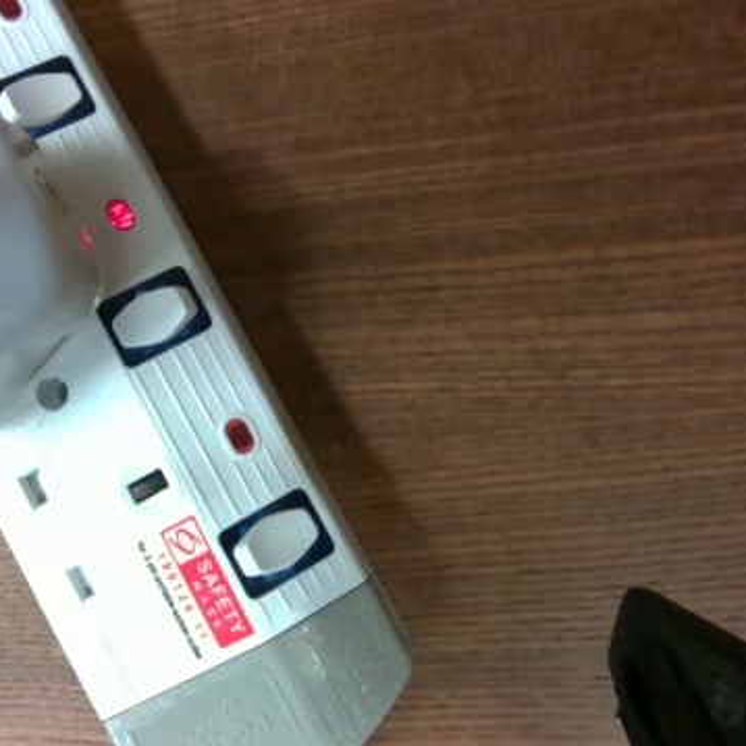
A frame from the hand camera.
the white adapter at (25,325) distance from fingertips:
6.7 cm.
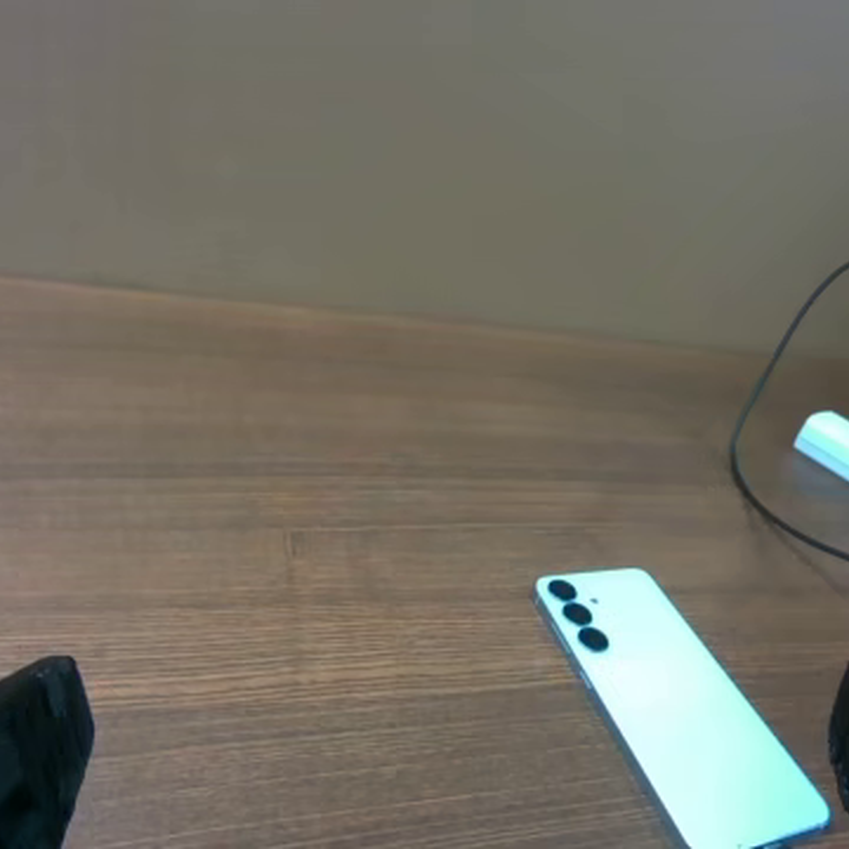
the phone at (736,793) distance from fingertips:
25.0 cm.
